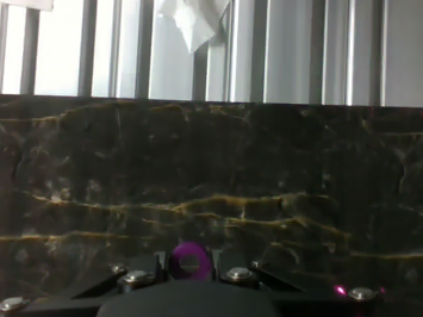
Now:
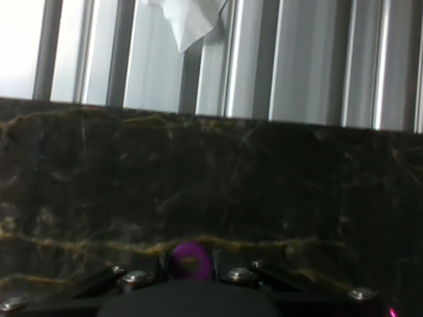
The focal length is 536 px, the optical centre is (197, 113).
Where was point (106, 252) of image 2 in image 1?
[142, 211]
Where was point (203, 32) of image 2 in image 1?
[207, 37]
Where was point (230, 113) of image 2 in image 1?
[232, 99]
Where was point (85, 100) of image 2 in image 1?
[118, 95]
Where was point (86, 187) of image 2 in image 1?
[123, 163]
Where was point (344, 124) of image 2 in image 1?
[323, 103]
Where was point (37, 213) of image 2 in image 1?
[87, 184]
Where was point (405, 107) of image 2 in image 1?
[371, 88]
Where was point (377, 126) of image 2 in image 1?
[349, 103]
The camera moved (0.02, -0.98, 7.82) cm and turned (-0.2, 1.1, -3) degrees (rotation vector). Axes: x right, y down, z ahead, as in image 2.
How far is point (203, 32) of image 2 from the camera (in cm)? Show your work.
In image 1: (207, 37)
Lens distortion: small
Corrected for the turn = (207, 37) rotated by (0.2, -1.1, 3) degrees = (201, 35)
Parallax in y = 35 - 32 = 3 px, too small to triangulate
Estimated depth ≈ 28.6 cm
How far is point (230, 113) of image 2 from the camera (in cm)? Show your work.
In image 1: (232, 99)
Lens distortion: small
Corrected for the turn = (232, 99) rotated by (0.2, -1.1, 3) degrees = (222, 99)
Parallax in y = 99 - 113 = -14 px
Pixels from centre = 99 - 113 = -14 px
Depth = (focal length * move down - pixels from centre * move ahead) / parallax = (536 * (-0.98) - (-14) * 7.82) / (-14) = (-525.28 - (-109.48)) / (-14) = -415.8 / (-14) = 29.7 cm
